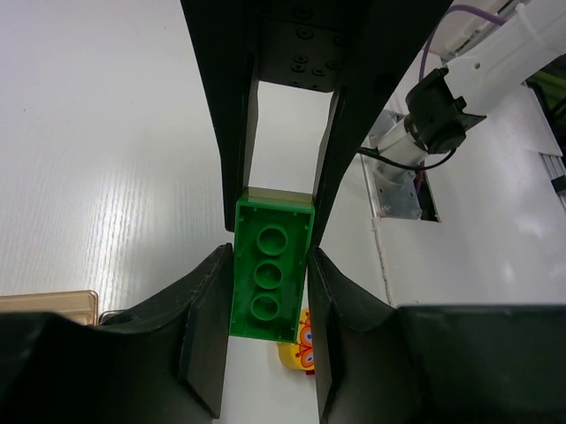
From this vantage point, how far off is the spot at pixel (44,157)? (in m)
Roughly 0.347 m.
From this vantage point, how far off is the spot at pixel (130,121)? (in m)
Roughly 0.401 m.
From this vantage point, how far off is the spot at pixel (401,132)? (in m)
Roughly 0.477 m.
